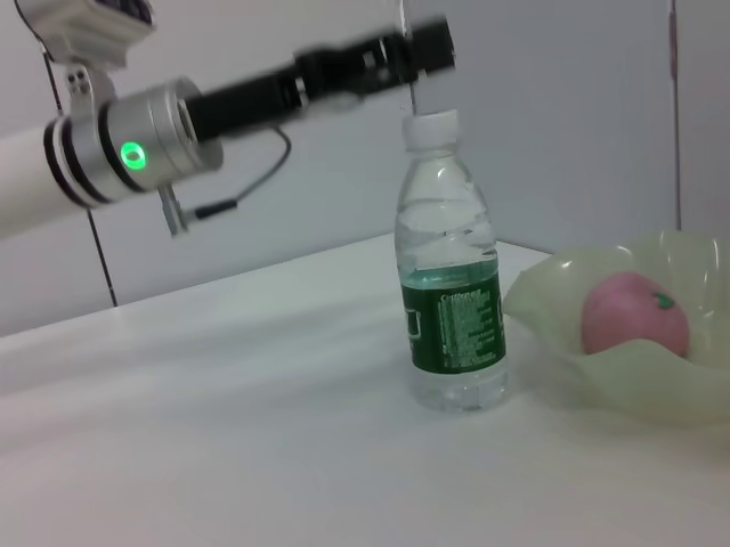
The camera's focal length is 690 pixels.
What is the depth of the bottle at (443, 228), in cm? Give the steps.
Actual size ≈ 17.6 cm
Opposite edges: (429, 115), (466, 411)
Size in the image = √((466 - 429)² + (411 - 115)²) = 298 px
Distance from the camera = focal length · actual size / size in the image = 690 · 17.6 / 298 = 40.8 cm
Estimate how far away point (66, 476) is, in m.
0.42
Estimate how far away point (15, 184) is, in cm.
39.5
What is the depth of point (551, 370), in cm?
45.6
